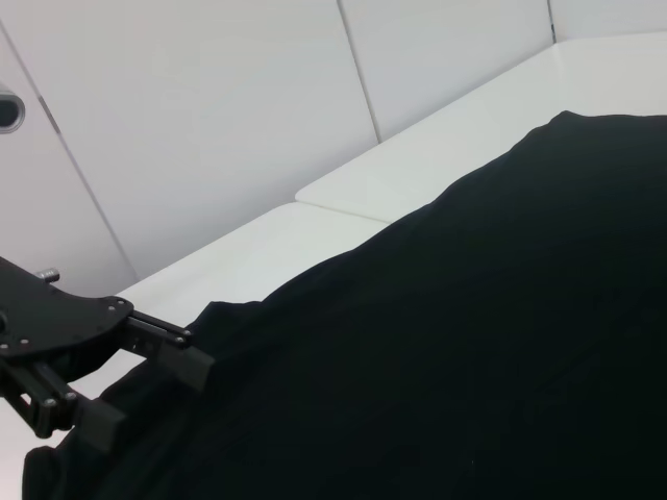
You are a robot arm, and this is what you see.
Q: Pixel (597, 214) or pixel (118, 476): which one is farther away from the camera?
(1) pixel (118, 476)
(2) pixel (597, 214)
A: 2
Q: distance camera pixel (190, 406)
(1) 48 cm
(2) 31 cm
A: 1
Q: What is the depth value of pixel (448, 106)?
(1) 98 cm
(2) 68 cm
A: 1
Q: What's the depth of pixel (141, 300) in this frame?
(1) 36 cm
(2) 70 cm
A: 2
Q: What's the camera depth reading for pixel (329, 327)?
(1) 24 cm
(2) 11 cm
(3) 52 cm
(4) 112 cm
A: 3
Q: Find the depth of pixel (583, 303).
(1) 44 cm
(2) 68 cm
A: 1
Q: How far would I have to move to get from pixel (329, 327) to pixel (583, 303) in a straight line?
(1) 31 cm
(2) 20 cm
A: 2
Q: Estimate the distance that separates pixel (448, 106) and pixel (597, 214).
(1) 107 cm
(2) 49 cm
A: 2
